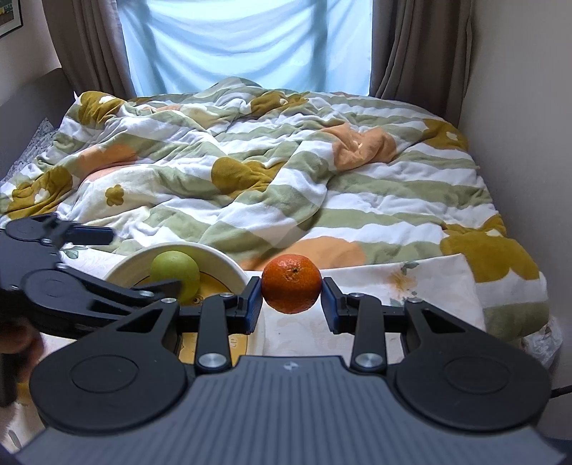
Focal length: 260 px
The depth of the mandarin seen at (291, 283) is 13 cm.
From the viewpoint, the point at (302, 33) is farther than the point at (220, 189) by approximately 42 cm.
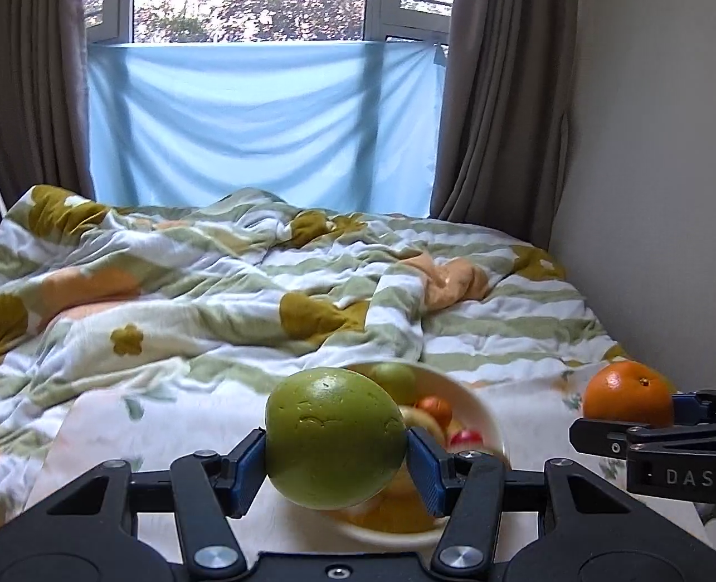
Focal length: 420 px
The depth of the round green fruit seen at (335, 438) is 12 cm.
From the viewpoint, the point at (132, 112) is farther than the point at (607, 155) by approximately 23 cm.
